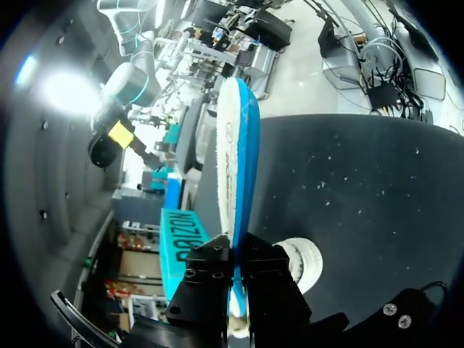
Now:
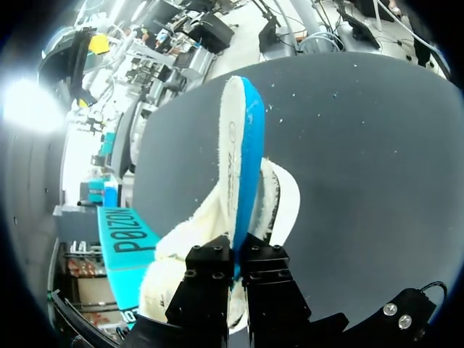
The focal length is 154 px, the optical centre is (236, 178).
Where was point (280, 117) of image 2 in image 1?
[328, 200]
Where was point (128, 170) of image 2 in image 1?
[193, 167]
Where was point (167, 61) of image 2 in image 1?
[227, 59]
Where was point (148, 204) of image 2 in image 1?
[210, 217]
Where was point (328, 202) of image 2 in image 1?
[336, 283]
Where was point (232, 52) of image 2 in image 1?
[293, 50]
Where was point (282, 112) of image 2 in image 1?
[331, 194]
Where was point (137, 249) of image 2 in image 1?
hidden
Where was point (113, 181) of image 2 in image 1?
[177, 173]
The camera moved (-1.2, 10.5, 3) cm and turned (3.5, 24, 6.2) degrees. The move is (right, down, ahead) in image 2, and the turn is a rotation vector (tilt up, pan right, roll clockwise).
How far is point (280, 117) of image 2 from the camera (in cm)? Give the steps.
Same point in image 1: (328, 200)
Lens distortion: too large to triangulate
Depth by eye: about 17.3 cm
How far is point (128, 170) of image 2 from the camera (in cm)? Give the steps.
Same point in image 1: (193, 167)
Lens distortion: too large to triangulate
Depth by eye: about 97.1 cm
